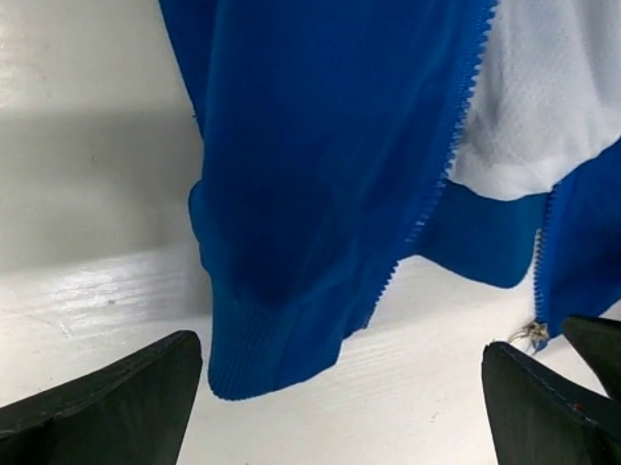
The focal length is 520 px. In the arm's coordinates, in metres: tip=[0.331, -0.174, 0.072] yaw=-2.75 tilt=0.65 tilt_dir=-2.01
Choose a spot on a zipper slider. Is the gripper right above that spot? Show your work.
Zipper slider: at (532, 338)
Going straight down, the gripper lands at: (309, 317)
Error right in the image ≈ 0.152 m
Error up in the image ≈ -0.075 m
Image right, in the arm's axes = (cos(yaw), sin(yaw)) = (cos(-2.75), sin(-2.75)) = (-0.924, -0.382)
Image up, in the arm's axes = (-sin(yaw), cos(yaw)) = (0.382, -0.924)
Move = error right × image right + error up × image up = 0.152 × (-0.924, -0.382) + (-0.075) × (0.382, -0.924) = (-0.169, 0.011) m
Goal = tip + move = (0.331, -0.174) + (-0.169, 0.011) = (0.162, -0.163) m
Length of the move = √((-0.169)² + 0.011²) = 0.169 m
Lined up (within 0.02 m)? 0.169 ≥ 0.02, so no
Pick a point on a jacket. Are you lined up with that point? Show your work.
Jacket: at (573, 125)
Going straight down, the gripper lands at: (309, 317)
Error right in the image ≈ 0.093 m
Error up in the image ≈ 0.054 m
Image right, in the arm's axes = (cos(yaw), sin(yaw)) = (cos(-2.75), sin(-2.75)) = (-0.924, -0.382)
Image up, in the arm's axes = (-sin(yaw), cos(yaw)) = (0.382, -0.924)
Move = error right × image right + error up × image up = 0.093 × (-0.924, -0.382) + 0.054 × (0.382, -0.924) = (-0.065, -0.085) m
Goal = tip + move = (0.331, -0.174) + (-0.065, -0.085) = (0.266, -0.259) m
Length of the move = √((-0.065)² + (-0.085)²) = 0.107 m
Lined up (within 0.02 m)? 0.107 ≥ 0.02, so no
